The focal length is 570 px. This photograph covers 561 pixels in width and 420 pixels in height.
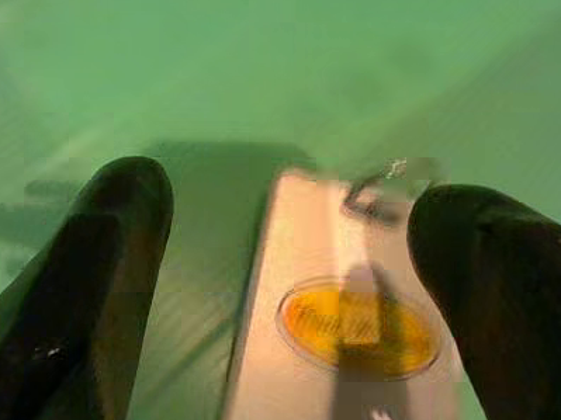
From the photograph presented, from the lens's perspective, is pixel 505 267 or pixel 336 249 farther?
pixel 336 249

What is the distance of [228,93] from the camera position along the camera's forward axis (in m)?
0.163

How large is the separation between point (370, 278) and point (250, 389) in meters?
0.034

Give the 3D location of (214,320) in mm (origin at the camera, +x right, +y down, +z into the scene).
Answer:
(-15, 25, 128)

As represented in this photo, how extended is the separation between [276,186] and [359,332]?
0.039m

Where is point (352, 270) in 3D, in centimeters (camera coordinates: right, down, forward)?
(1.5, 1.3, 12.4)

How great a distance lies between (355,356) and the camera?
0.115 meters

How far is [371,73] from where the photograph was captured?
0.175 metres

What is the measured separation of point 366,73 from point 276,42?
29mm

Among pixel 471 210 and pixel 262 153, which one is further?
pixel 262 153

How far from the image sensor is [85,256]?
6.8 centimetres

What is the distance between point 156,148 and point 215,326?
0.172 feet

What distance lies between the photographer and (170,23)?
0.170m

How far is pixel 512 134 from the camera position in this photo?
17.5cm

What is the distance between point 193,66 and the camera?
0.165 meters

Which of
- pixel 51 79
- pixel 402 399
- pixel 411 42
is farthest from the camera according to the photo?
pixel 411 42

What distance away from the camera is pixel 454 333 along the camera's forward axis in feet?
0.304
